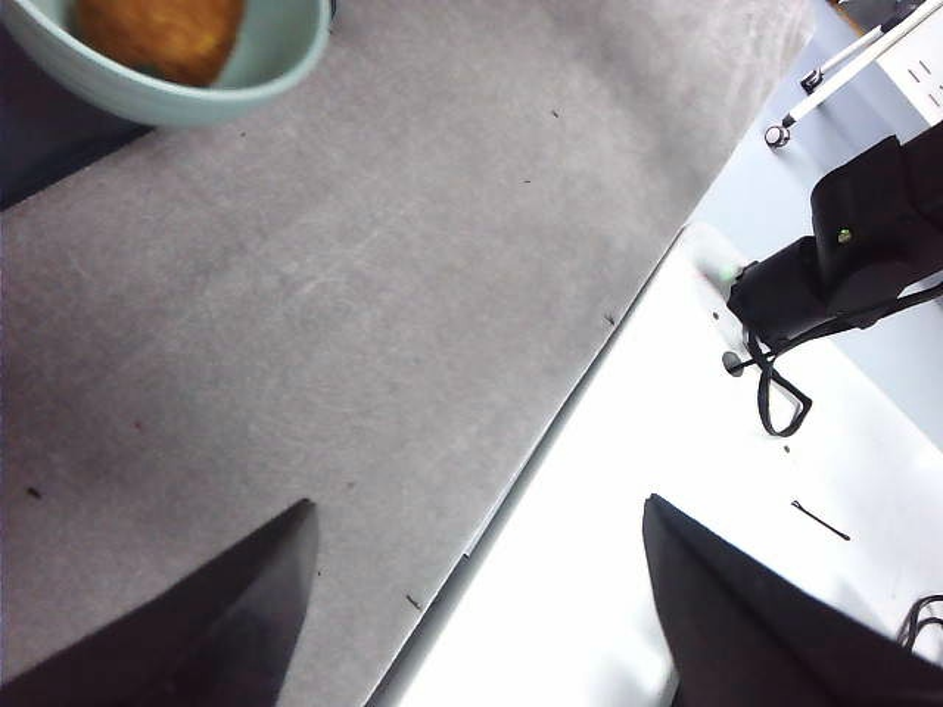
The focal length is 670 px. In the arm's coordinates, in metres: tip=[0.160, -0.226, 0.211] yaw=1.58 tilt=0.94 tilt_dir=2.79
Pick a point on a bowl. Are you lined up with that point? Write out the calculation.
Bowl: at (282, 68)
Where the gripper would land, going straight down: (282, 627)
Error right in the image ≈ -0.046 m
Error up in the image ≈ 0.212 m
Image right, in the arm's axes = (cos(yaw), sin(yaw)) = (cos(1.58), sin(1.58)) = (-0.009, 1.000)
Image up, in the arm's axes = (-sin(yaw), cos(yaw)) = (-1.000, -0.009)
Move = error right × image right + error up × image up = -0.046 × (-0.009, 1.000) + 0.212 × (-1.000, -0.009) = (-0.212, -0.048) m
Goal = tip + move = (0.160, -0.226) + (-0.212, -0.048) = (-0.052, -0.274) m
Distance to move = √((-0.212)² + (-0.048)²) = 0.217 m
Lined up (within 0.02 m)? 0.217 ≥ 0.02, so no
